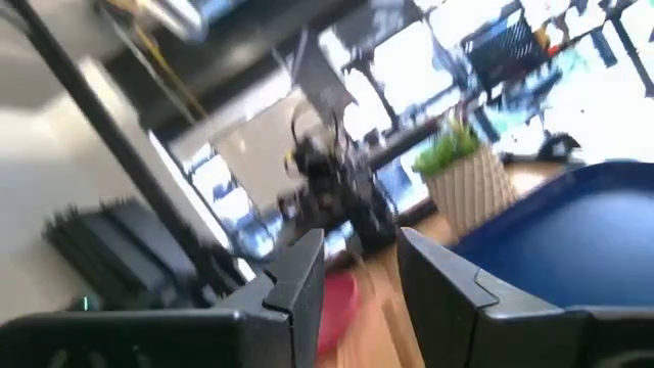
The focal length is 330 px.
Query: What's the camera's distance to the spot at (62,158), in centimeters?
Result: 256.9 cm
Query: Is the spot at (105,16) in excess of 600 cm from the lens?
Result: No
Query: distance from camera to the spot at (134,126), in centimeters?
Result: 317.6 cm
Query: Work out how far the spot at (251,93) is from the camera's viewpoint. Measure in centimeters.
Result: 319.6 cm
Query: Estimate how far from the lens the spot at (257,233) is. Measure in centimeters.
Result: 334.7 cm
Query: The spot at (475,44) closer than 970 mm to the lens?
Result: No
